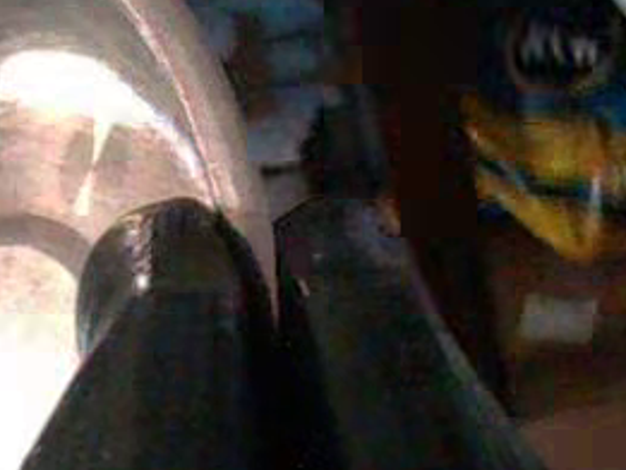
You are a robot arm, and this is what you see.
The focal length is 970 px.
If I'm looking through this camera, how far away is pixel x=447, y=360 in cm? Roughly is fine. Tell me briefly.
I'd say 7 cm.
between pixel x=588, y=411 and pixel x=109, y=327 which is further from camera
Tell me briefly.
Pixel x=588, y=411 lies farther out.
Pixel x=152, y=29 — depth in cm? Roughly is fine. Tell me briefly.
I'd estimate 10 cm.
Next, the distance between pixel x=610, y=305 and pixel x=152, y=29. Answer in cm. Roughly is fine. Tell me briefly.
That's roughly 94 cm.
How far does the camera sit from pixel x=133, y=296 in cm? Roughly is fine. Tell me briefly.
I'd estimate 8 cm.
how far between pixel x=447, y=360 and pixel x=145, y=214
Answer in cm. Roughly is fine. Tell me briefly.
Roughly 3 cm in a straight line.
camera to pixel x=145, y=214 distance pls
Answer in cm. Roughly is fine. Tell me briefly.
That's 9 cm.
